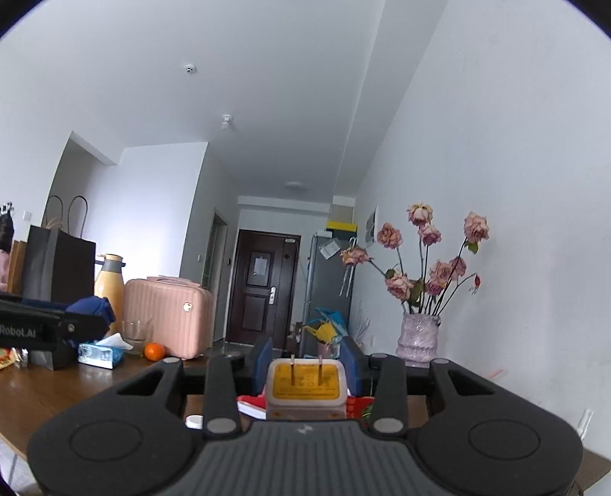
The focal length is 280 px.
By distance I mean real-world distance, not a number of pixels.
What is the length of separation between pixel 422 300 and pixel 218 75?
7.623 ft

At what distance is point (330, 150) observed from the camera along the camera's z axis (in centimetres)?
303.9

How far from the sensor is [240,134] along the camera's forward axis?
112.42 inches

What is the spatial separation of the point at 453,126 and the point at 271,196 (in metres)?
4.152

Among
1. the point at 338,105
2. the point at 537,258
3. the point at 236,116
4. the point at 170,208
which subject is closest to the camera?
the point at 537,258

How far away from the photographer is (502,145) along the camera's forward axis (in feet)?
2.218

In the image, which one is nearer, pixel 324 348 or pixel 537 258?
pixel 537 258

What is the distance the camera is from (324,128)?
2.609m

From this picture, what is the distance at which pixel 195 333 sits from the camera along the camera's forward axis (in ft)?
2.655

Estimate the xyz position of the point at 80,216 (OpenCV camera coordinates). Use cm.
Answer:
(-313.9, -82.2, 293.4)

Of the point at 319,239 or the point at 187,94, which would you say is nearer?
the point at 187,94

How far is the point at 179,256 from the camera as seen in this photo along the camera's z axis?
2935 mm

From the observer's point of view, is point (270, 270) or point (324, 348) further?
point (270, 270)

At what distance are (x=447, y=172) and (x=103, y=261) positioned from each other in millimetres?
1464

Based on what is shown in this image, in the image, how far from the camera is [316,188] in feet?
14.012

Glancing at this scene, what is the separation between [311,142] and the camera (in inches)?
114.86

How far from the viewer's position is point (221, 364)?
0.288ft

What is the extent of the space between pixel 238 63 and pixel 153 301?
1.975 metres

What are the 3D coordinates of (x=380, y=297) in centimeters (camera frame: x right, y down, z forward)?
(57.6, 16.8, 217.2)

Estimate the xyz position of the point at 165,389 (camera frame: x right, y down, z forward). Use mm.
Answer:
(-40, 32, 68)

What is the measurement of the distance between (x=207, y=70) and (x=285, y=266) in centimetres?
376.9

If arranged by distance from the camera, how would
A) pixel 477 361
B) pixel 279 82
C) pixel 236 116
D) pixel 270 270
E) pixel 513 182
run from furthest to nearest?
pixel 270 270 > pixel 236 116 > pixel 279 82 > pixel 477 361 > pixel 513 182

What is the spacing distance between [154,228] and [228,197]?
1670 millimetres
